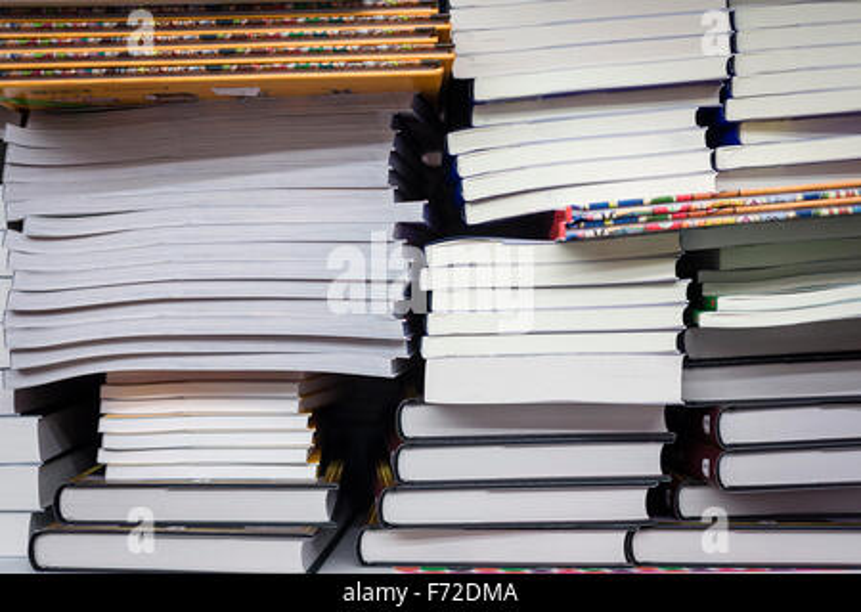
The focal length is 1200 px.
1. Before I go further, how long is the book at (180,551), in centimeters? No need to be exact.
Approximately 23 centimeters
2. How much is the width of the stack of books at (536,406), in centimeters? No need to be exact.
Approximately 20 centimeters
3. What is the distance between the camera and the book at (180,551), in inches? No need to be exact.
Approximately 37 inches
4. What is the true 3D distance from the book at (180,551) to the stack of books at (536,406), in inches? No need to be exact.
Approximately 12 inches
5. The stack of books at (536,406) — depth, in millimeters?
Approximately 939 millimeters
